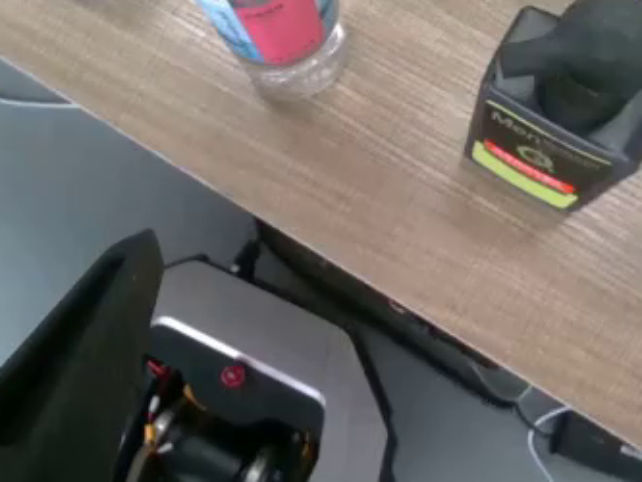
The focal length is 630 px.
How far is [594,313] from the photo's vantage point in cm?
29.8

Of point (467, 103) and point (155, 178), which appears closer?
point (467, 103)

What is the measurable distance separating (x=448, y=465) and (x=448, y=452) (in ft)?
0.08

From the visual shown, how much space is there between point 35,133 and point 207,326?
0.59 m

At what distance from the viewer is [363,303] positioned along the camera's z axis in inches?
42.24

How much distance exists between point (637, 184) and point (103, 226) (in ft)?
3.27

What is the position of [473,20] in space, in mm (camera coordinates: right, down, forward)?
(78, -111, 320)

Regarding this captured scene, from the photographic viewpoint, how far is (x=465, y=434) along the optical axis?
1.05 meters

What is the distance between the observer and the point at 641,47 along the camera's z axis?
176 mm

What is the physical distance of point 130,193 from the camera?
1.13 metres

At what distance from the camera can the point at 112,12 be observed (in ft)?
1.16

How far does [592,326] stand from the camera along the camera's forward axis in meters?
0.30

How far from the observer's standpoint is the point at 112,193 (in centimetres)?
114.0

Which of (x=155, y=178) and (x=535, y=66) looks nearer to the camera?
(x=535, y=66)

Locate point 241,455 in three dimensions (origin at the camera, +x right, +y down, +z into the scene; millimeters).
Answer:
(-109, 302, 873)

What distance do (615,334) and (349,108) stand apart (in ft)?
0.57

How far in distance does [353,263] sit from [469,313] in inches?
2.49

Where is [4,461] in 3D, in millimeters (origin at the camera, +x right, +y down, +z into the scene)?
(-36, 26, 73)

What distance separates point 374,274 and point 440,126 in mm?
82

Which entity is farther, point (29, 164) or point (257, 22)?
point (29, 164)

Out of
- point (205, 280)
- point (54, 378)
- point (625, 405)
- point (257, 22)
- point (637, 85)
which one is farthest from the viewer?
point (205, 280)

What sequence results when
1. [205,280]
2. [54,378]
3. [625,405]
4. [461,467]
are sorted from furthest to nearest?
[461,467]
[205,280]
[625,405]
[54,378]

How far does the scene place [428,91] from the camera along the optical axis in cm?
32.0
